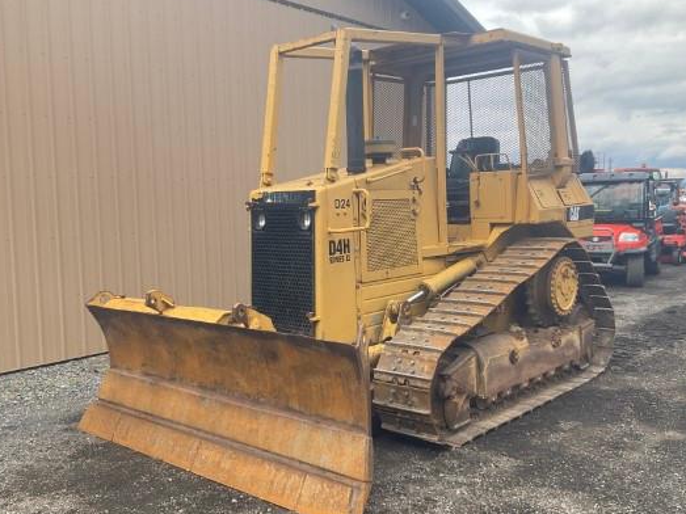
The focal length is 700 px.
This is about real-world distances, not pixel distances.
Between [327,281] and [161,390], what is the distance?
1.59m

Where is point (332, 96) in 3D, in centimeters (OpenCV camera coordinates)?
(-8, -121, 531)

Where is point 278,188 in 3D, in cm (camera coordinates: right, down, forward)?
(-51, -55, 563)

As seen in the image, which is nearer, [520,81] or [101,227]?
[520,81]

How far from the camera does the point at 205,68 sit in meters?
9.47

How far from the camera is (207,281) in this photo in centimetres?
963

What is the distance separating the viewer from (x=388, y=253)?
586cm

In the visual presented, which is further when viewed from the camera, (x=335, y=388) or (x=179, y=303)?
(x=179, y=303)

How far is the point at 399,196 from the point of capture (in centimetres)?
588

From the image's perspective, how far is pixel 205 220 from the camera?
9550 mm

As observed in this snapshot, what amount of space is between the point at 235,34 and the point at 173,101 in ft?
4.62

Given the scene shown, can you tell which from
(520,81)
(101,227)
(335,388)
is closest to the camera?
(335,388)

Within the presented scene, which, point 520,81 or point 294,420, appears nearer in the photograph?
point 294,420

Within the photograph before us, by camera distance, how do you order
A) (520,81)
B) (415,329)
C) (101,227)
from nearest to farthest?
(415,329) < (520,81) < (101,227)

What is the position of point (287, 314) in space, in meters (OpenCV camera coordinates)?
(-0.43, 0.44, 5.50)

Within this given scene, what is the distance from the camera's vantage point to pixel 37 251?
7860mm

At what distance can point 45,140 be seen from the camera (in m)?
7.90

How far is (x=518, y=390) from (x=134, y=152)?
5.44 m

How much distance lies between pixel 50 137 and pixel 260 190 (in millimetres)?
3510

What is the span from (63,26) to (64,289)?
2972 millimetres

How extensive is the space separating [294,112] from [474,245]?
199 inches

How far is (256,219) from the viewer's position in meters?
5.71

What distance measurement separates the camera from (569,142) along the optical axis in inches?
288
